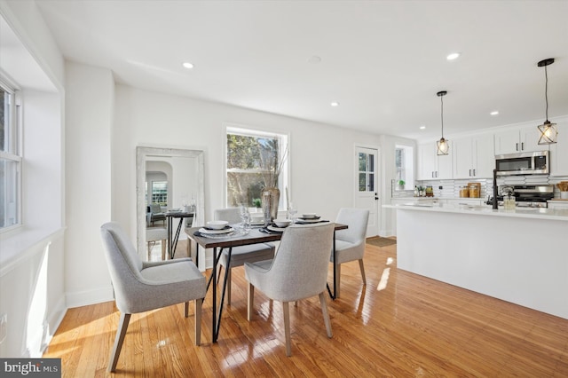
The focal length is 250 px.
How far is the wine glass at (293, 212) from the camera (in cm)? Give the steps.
Opposite edges: (293, 203), (291, 221)
Physical size ≈ 19.1 cm
Apparent size = √((293 − 291)² + (221 − 203)²) = 18 px
Depth = focal length × physical size / apparent size = 250 × 19.1 / 18 = 265.3 cm
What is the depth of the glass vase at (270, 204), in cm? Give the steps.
Opposite edges: (268, 187), (268, 225)
Physical size ≈ 37.5 cm
Apparent size = 225 − 187 = 38 px
Depth = focal length × physical size / apparent size = 250 × 37.5 / 38 = 246.7 cm
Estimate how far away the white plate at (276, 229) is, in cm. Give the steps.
Opposite edges: (265, 227), (284, 230)
Physical size ≈ 17.3 cm
Apparent size = √((284 − 265)² + (230 − 227)²) = 19 px
Depth = focal length × physical size / apparent size = 250 × 17.3 / 19 = 227.6 cm
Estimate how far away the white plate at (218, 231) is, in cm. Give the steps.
Opposite edges: (198, 231), (233, 231)
Physical size ≈ 28.6 cm
Apparent size = 233 − 198 = 35 px
Depth = focal length × physical size / apparent size = 250 × 28.6 / 35 = 204.3 cm
